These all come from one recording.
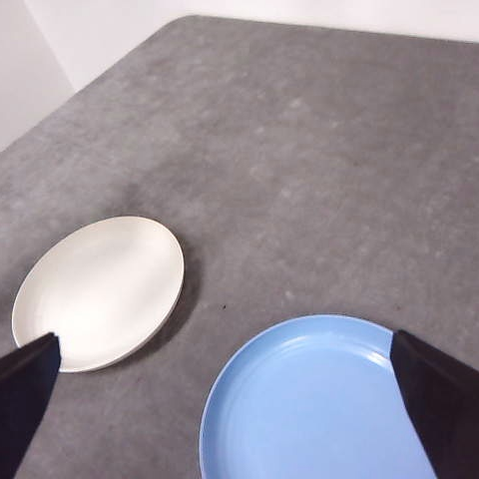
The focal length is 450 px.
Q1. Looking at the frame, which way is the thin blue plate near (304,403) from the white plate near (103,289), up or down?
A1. down

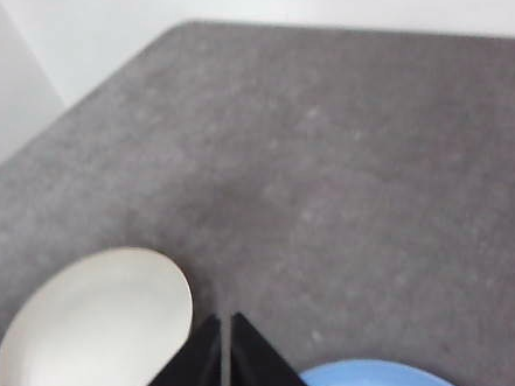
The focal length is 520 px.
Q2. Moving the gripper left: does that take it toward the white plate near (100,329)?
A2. Yes

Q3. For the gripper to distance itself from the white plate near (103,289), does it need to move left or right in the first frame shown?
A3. right

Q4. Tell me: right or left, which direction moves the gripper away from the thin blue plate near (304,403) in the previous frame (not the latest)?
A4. left

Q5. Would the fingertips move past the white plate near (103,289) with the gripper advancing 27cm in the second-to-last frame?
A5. No

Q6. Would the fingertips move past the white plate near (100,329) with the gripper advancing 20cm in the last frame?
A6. No

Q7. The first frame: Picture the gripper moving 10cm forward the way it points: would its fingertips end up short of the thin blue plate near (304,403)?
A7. Yes

